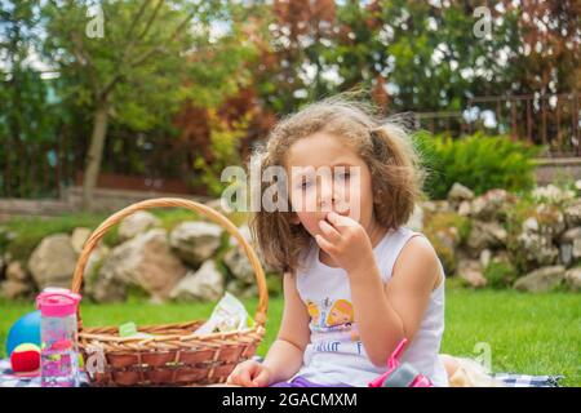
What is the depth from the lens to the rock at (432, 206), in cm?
297.5
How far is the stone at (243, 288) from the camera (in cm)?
318.4
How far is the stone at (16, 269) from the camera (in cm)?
373.2
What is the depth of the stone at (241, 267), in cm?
320.1
